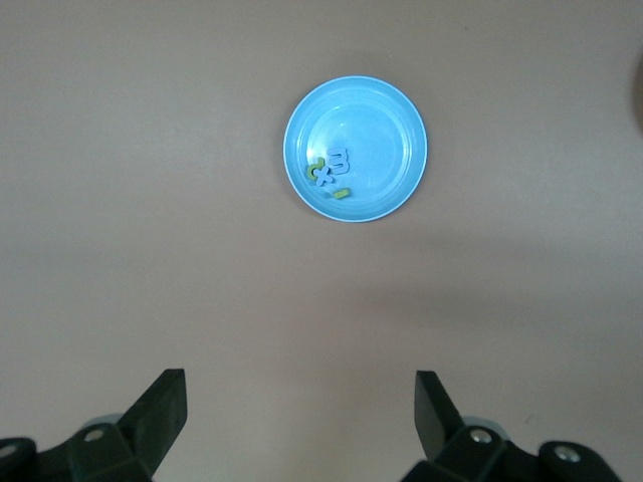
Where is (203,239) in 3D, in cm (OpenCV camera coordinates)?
(-18.5, -0.9, 59.3)

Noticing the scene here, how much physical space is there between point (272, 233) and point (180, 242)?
14.3cm

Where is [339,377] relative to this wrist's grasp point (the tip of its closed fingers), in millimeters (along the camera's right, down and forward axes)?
(33, 149, 460)

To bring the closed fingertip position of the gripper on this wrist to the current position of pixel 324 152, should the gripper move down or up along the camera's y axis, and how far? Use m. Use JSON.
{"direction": "up", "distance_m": 0.197}

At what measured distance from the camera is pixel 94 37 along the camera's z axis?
54.9 centimetres

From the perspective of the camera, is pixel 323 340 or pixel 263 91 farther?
pixel 323 340

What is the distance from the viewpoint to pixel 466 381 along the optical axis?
0.619 metres

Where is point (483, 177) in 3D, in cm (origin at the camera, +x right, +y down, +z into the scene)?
(23.3, -10.0, 56.8)

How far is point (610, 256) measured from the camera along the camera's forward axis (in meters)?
0.582

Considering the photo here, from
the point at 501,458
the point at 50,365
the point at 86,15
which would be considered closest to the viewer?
the point at 501,458

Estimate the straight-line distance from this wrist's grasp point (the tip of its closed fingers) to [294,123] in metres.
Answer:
0.447

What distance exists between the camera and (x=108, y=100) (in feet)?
1.846

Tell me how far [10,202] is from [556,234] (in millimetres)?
828

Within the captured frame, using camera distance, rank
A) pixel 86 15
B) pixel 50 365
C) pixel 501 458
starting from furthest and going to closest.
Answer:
1. pixel 50 365
2. pixel 86 15
3. pixel 501 458

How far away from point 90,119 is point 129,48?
11.7 cm

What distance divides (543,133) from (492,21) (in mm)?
170

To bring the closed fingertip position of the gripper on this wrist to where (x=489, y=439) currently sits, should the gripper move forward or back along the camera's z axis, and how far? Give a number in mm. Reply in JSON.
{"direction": "back", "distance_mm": 62}

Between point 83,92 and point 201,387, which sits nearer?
point 83,92

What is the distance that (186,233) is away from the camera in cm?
59.1

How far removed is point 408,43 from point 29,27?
53.5 centimetres

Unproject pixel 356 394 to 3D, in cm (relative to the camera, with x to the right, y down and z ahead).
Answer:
(5.1, 24.1, 62.8)

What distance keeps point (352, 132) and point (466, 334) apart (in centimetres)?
35.7

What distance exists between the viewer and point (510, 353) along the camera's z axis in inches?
24.02

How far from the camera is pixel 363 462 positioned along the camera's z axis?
0.648 m

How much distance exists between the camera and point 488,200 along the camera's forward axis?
573 mm

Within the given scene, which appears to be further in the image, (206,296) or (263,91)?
(206,296)

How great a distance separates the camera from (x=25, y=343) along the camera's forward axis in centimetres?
62.8
